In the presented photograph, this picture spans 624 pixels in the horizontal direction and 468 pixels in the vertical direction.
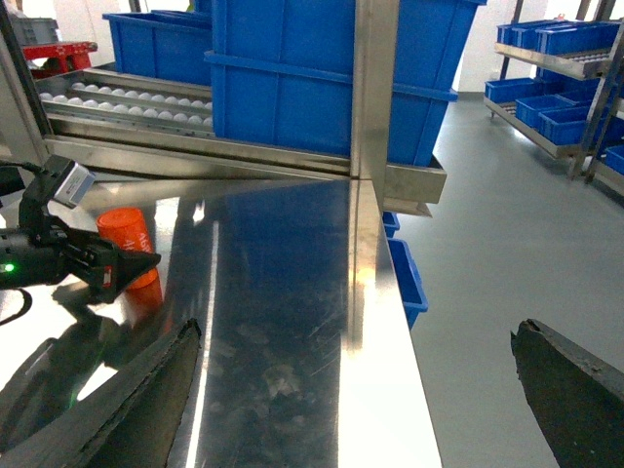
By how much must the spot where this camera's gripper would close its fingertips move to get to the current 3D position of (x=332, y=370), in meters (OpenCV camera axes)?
(0.004, 0.090, 0.246)

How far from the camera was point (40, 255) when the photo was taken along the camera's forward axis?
0.363 meters

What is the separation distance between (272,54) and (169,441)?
29.31 inches

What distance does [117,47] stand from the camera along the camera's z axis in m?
1.124

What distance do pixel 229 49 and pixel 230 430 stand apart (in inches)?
26.12

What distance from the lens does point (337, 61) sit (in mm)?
716

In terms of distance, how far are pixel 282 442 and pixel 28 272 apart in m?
0.277

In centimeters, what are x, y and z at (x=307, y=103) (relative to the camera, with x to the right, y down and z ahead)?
(-2.2, -27.2, 75.9)

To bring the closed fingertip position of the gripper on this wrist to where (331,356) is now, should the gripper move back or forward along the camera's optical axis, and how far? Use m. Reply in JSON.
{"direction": "forward", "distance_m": 0.260}

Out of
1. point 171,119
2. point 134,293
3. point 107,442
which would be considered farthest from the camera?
point 171,119

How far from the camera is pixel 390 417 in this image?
30.6 cm

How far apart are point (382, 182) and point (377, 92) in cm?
16.6

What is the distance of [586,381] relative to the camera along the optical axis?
7.4 centimetres

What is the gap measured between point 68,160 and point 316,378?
0.309m

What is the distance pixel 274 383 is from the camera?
1.098ft

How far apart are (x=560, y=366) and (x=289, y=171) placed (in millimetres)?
718

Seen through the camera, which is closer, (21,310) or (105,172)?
(21,310)

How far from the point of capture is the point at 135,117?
916mm

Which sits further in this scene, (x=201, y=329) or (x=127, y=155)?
(x=127, y=155)

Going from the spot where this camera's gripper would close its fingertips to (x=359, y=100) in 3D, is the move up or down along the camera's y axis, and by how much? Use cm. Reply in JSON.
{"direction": "up", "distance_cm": 26.5}

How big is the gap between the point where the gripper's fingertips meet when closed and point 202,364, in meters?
0.291

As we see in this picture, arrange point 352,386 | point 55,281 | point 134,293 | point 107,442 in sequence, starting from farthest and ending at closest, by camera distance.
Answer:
point 134,293, point 55,281, point 352,386, point 107,442

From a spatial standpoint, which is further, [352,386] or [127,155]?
[127,155]

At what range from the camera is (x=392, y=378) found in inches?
13.36

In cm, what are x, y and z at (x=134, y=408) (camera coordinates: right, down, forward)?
(-3.5, 3.2, 7.5)

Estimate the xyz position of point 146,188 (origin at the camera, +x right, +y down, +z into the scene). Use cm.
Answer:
(-31.7, -10.1, 71.7)

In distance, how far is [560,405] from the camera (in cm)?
8.2
